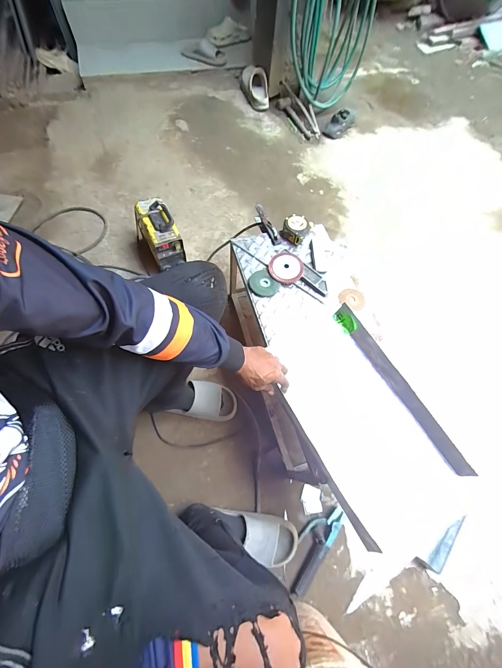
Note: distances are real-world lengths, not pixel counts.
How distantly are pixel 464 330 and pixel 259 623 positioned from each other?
1372 millimetres

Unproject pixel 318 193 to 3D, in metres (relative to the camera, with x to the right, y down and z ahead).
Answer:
(0.335, -0.700, 1.389)

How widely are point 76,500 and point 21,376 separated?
0.593 feet

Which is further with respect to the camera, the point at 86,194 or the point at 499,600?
the point at 86,194

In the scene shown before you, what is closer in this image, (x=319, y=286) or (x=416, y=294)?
(x=319, y=286)

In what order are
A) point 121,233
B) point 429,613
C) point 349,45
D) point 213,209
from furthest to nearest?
point 349,45, point 213,209, point 121,233, point 429,613

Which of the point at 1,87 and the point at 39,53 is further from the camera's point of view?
the point at 39,53

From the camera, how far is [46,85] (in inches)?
65.48

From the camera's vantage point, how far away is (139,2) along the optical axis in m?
1.519

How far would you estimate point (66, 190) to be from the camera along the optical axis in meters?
1.206

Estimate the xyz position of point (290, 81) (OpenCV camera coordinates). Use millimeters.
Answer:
(229, -1477, 1625)

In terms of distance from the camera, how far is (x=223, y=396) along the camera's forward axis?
0.903 m

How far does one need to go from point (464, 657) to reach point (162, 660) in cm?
91.3

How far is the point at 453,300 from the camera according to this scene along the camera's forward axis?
1.279 metres

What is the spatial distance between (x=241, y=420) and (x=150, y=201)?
837 millimetres

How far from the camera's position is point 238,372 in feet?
1.715

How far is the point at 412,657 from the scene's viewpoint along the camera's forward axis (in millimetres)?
696

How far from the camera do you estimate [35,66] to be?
1.595m

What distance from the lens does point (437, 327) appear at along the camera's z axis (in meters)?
1.293

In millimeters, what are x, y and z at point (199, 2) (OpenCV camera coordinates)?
(-268, -1731, 1451)

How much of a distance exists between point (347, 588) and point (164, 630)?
68.8cm

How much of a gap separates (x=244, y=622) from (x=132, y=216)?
1353 millimetres

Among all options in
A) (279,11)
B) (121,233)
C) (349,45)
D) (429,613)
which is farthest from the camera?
(349,45)
